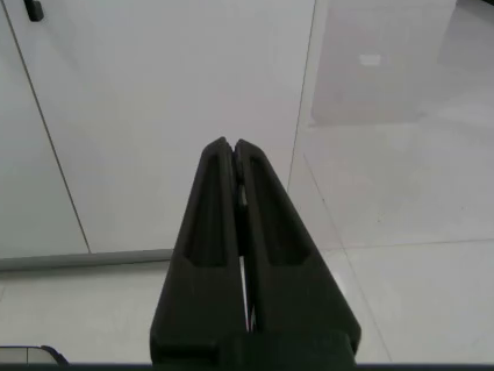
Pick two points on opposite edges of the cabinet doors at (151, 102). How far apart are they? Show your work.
True span ≈ 38.5 cm
Endpoints: (38, 102), (299, 102)
Apparent span = 299 − 38 = 261 px
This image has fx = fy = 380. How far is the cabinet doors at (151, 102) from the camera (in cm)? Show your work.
Distance from the camera = focal length × true span / apparent span = 380 × 38.5 / 261 = 56.1 cm
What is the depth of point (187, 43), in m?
0.508
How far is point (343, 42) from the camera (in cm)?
112.8
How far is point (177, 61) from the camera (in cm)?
52.3
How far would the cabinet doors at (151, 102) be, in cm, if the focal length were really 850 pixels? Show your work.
Distance from the camera = focal length × true span / apparent span = 850 × 38.5 / 261 = 125.4 cm
